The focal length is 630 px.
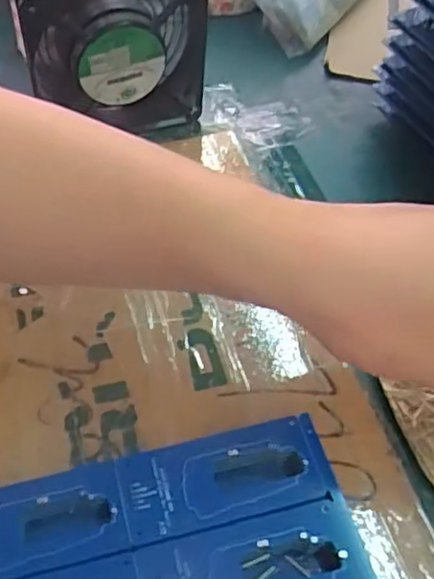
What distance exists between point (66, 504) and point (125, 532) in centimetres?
3.0

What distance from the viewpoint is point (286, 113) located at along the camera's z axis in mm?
487

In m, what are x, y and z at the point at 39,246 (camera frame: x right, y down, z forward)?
(-0.084, -0.020, 0.289)

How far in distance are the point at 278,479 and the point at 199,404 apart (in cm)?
6.0

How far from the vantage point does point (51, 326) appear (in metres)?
0.361

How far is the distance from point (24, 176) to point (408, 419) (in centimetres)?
22.1

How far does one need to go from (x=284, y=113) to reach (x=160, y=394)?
0.833ft

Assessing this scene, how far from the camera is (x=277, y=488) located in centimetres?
29.7

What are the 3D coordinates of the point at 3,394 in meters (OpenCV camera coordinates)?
(-0.116, 0.056, 0.335)

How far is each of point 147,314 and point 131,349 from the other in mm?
23

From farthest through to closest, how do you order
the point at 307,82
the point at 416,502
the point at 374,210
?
the point at 307,82
the point at 416,502
the point at 374,210

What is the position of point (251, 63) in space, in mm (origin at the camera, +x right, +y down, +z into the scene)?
(28, -194, 536)

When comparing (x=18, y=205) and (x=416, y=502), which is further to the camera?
(x=416, y=502)

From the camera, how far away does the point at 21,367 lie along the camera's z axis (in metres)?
0.346

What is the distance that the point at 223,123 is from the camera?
474mm

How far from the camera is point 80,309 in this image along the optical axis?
36.9 centimetres

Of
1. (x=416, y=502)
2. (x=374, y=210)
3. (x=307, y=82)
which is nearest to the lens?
(x=374, y=210)

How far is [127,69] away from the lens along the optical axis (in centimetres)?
41.0

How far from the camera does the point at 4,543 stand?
0.276 meters

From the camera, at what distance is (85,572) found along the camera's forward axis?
0.890 feet

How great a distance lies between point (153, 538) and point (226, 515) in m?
0.034

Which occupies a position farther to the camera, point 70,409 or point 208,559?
point 70,409
